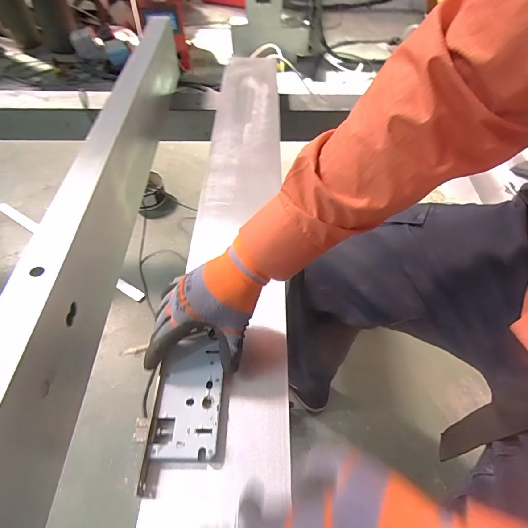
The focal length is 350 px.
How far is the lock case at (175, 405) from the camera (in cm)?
40.4
